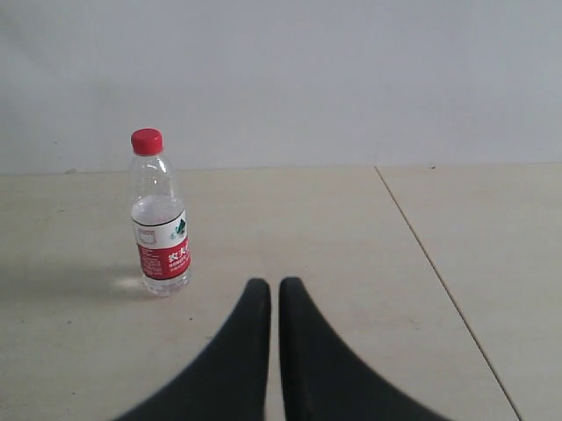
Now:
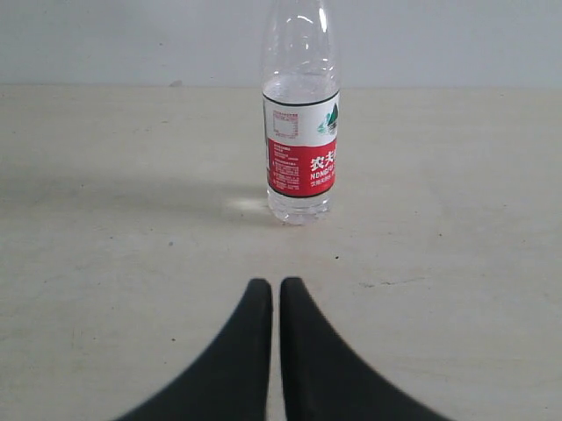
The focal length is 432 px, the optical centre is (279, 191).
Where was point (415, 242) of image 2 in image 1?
hidden
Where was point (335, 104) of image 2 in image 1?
[181, 219]
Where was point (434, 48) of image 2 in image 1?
[273, 141]
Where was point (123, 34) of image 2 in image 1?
[21, 136]
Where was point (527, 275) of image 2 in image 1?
hidden
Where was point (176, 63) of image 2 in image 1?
[69, 156]
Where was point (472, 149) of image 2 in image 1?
[296, 221]
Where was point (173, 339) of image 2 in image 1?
[73, 393]
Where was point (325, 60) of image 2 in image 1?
[170, 196]
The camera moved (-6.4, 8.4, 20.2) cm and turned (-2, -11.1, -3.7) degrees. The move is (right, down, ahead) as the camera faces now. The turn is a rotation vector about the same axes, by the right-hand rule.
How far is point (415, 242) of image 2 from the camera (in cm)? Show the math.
In image 1: hidden, so can't triangulate
Depth ≈ 39.3 cm
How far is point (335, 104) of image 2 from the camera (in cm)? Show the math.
In image 1: (181, 219)
Lens distortion: small
Corrected for the turn = (181, 219) rotated by (2, 11.1, 3.7) degrees = (265, 200)
Disparity in y = 200 - 104 = 96 px
Pixels from centre = 200 - 191 = 9 px
Depth = (focal length · move down - pixels from centre · move ahead) / disparity = (432 · 8.4 - 9 · 20.2) / 96 = (3628.8 - 181.8) / 96 = 3447 / 96 = 35.9 cm
